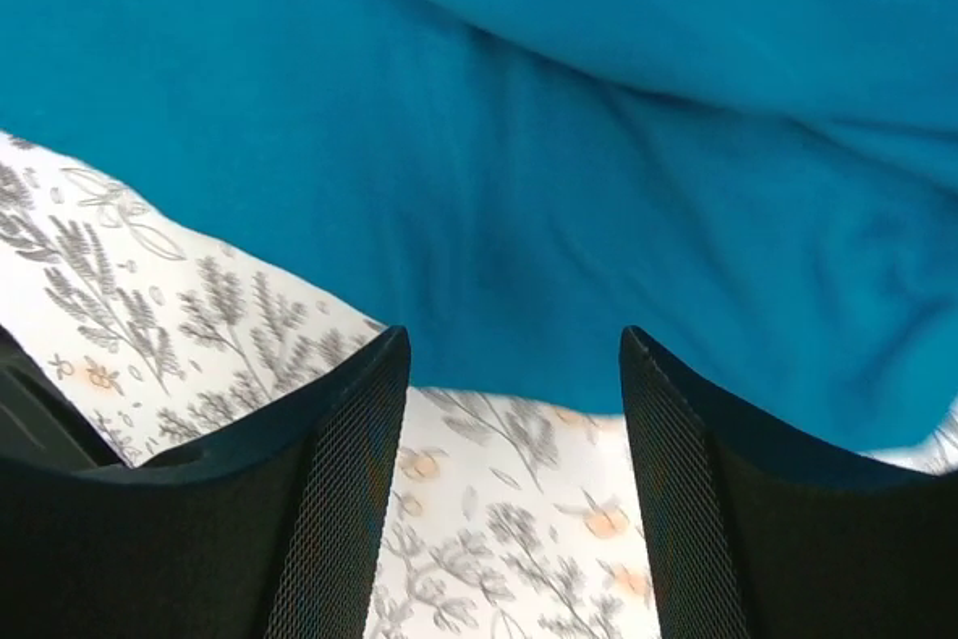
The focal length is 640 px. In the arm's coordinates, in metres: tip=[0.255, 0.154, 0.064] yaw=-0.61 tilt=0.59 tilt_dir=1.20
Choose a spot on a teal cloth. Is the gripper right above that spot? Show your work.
Teal cloth: pixel (534, 105)
Spot straight below the gripper: (542, 270)
Offset right in the image: about -0.002 m
Offset up in the image: about 0.050 m
Image right, in the arm's axes = (cos(yaw), sin(yaw)) = (cos(-0.61), sin(-0.61)) = (0.820, -0.573)
Image up, in the arm's axes = (-sin(yaw), cos(yaw)) = (0.573, 0.820)
Move = offset right * image right + offset up * image up = -0.002 * (0.820, -0.573) + 0.050 * (0.573, 0.820) = (0.027, 0.042) m
New position = tip + move = (0.255, 0.154) + (0.027, 0.042) = (0.282, 0.196) m
Distance to move = sqrt(0.027^2 + 0.042^2) = 0.050 m
Lined up (within 0.02 m)? 0.050 >= 0.02, so no
